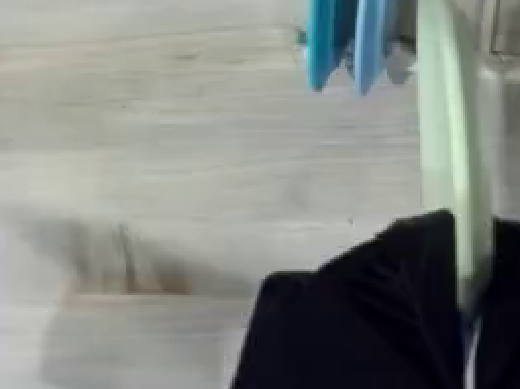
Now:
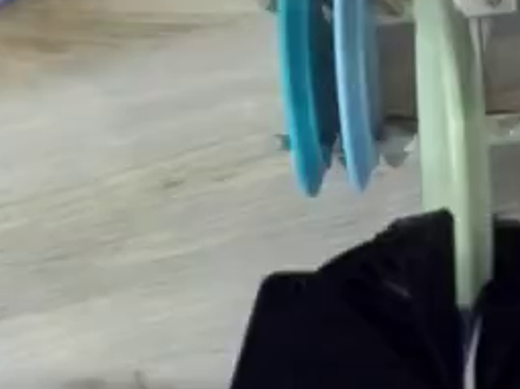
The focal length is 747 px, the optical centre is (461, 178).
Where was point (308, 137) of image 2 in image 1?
[324, 42]
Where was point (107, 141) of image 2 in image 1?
[134, 5]
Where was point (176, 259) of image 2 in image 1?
[178, 128]
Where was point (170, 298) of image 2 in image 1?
[166, 162]
